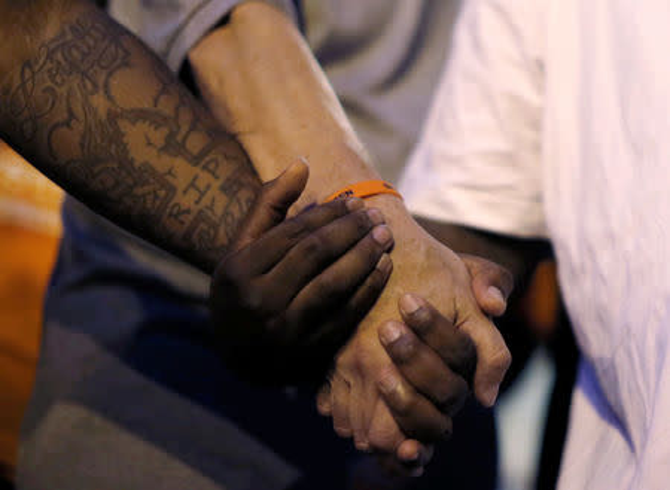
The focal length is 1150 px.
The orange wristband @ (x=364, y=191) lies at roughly 870 mm from the camera.
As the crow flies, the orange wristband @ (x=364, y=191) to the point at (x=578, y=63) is 202 mm.
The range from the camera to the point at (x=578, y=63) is 907 mm.
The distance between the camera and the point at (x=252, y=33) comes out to 924 mm.
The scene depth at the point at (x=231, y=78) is 931 mm.
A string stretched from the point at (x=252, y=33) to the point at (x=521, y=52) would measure 223 mm.
